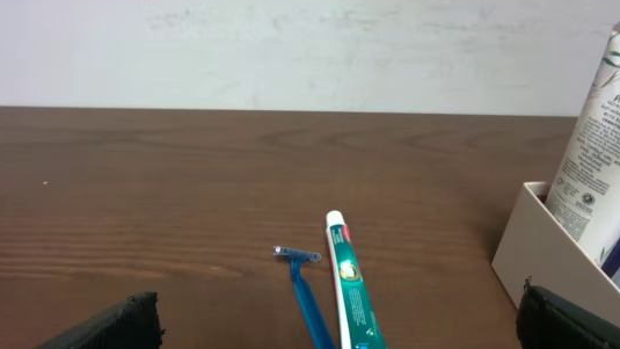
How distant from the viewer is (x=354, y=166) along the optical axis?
47.4 centimetres

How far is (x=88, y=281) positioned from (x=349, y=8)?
1.476 ft

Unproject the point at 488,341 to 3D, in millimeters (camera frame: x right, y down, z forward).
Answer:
(132, 124, 269)

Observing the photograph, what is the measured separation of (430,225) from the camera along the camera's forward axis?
0.380 meters

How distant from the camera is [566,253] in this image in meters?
0.232

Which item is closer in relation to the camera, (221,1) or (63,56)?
(221,1)

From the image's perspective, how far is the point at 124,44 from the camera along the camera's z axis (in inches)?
21.64

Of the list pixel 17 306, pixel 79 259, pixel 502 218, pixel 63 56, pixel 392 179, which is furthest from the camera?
pixel 63 56

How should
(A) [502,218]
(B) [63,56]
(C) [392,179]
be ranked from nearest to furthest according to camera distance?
(A) [502,218], (C) [392,179], (B) [63,56]

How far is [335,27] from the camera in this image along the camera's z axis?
1.769 ft

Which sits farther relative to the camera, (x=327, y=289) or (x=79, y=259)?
(x=79, y=259)

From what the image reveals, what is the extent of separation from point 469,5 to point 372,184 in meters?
0.310

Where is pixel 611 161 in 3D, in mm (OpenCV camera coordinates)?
(184, -8, 217)

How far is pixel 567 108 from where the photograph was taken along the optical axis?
2.012 feet

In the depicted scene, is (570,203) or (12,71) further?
(12,71)

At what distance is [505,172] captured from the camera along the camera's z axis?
46.9 cm

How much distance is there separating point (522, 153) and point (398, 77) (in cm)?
21.4

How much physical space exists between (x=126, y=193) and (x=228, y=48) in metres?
0.258

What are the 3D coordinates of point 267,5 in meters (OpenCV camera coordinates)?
(-0.058, -0.233, 0.523)

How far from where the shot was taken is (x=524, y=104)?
608mm

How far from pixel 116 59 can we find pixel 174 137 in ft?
0.509

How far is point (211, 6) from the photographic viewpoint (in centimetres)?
52.3

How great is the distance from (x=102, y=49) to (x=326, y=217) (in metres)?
0.418
